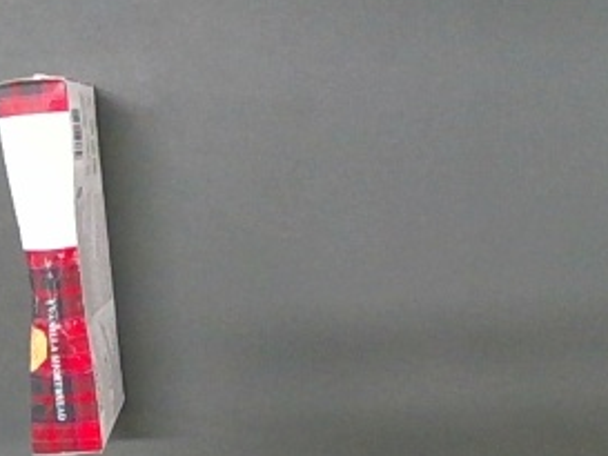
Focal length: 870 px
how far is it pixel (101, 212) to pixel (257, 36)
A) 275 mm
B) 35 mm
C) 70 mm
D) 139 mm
D
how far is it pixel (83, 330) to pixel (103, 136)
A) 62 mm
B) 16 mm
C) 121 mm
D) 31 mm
C
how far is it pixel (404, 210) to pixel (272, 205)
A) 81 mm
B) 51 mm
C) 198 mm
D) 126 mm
A
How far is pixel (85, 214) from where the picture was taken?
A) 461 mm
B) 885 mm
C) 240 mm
A
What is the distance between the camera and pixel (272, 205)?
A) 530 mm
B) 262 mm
A
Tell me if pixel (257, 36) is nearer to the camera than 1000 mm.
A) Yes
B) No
A
